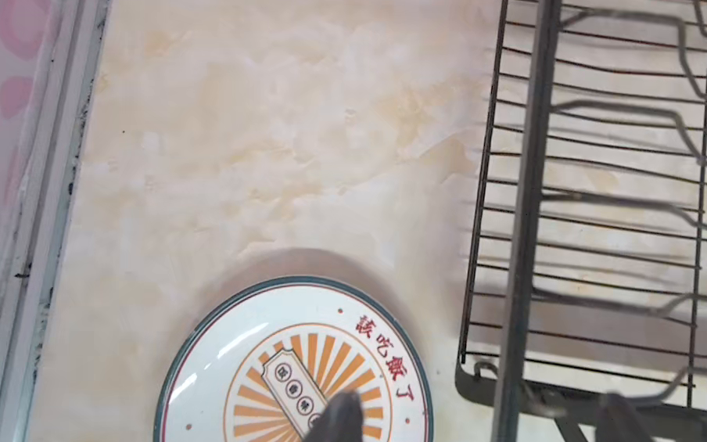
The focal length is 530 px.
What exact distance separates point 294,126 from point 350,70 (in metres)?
0.056

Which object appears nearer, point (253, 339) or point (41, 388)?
point (253, 339)

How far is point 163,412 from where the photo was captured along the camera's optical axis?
40.2cm

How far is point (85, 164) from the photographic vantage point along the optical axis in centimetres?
42.8

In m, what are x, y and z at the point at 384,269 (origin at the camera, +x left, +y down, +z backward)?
(-0.025, 0.030, -0.387)

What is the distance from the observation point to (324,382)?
1.284 feet

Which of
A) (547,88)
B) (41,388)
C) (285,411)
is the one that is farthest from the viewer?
(41,388)

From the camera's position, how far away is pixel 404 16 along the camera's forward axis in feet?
1.246

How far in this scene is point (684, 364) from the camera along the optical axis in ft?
1.124

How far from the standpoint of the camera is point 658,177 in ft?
1.119

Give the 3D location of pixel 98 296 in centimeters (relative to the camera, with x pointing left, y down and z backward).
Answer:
(16.7, 4.3, -42.7)

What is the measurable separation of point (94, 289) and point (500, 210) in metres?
0.286

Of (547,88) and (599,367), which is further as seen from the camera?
(599,367)

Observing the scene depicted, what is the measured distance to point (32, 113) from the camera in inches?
18.94

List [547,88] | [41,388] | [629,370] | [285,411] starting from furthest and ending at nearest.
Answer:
[41,388], [285,411], [629,370], [547,88]

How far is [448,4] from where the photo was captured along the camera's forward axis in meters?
0.373

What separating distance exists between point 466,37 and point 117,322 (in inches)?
12.08

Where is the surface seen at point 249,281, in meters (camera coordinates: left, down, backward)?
(0.067, 0.036, -0.406)

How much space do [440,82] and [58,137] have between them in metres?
0.289

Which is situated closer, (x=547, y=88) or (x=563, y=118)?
(x=547, y=88)

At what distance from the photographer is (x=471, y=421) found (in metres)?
0.377

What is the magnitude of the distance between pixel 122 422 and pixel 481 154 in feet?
0.968

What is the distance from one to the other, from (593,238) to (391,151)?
0.158m
